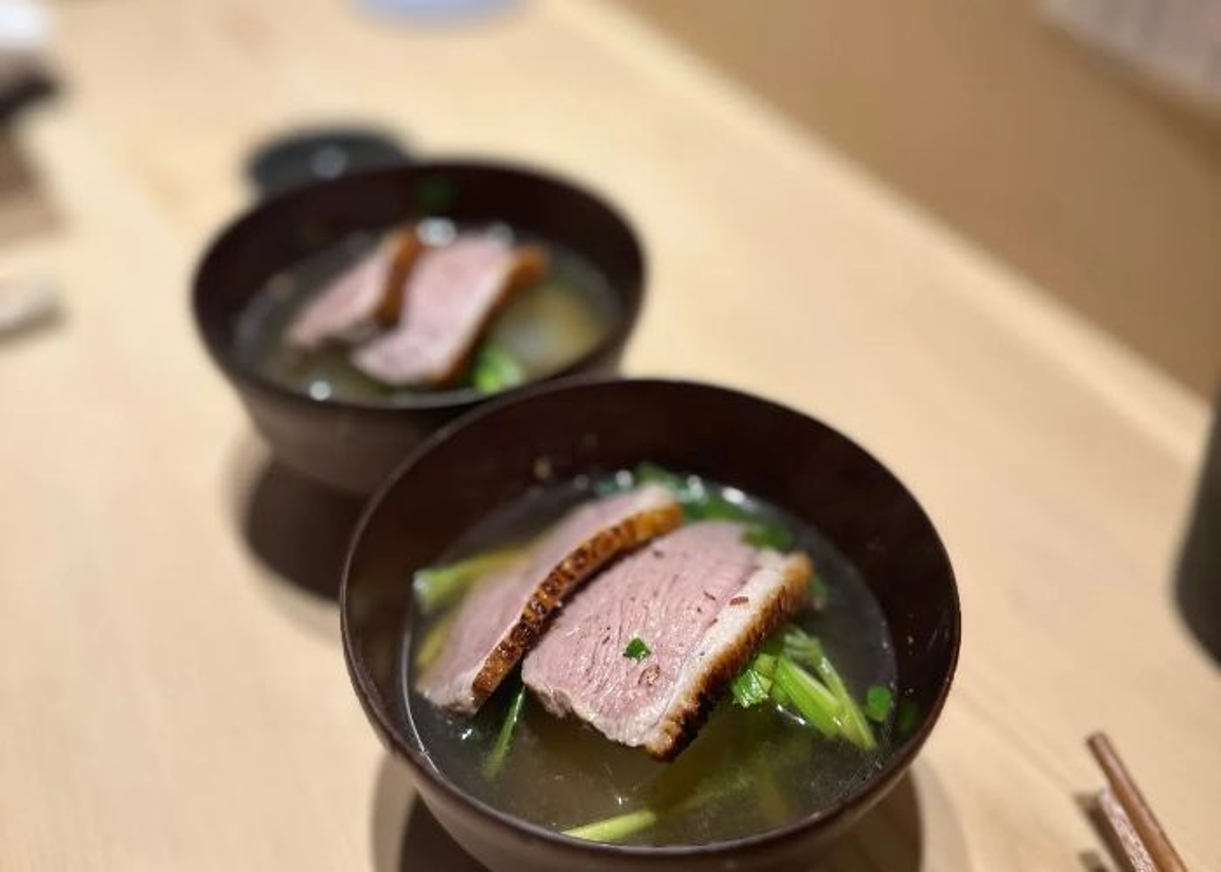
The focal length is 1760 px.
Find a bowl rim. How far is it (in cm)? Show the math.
Location: (606, 848)
Endpoints: (344, 581), (930, 733)
Apparent size = √((930 − 344)² + (733 − 581)²) = 605 px
Physical size ≈ 11.4 cm
Distance = focal length × physical size / apparent size = 1760 × 11.4 / 605 = 33.2 cm
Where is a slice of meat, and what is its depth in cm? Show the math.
Location: (675, 626)
Endpoints: (550, 710), (801, 553)
Apparent size = √((801 − 550)² + (710 − 553)²) = 296 px
Physical size ≈ 6.2 cm
Distance = focal length × physical size / apparent size = 1760 × 6.2 / 296 = 36.9 cm
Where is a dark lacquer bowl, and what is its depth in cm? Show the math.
Location: (372, 208)
Endpoints: (222, 368), (606, 204)
Apparent size = √((606 − 222)² + (368 − 204)²) = 418 px
Physical size ≈ 11.7 cm
Distance = focal length × physical size / apparent size = 1760 × 11.7 / 418 = 49.3 cm
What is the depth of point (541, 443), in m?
0.426
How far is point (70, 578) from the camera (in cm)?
45.6
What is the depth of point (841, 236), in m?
0.589
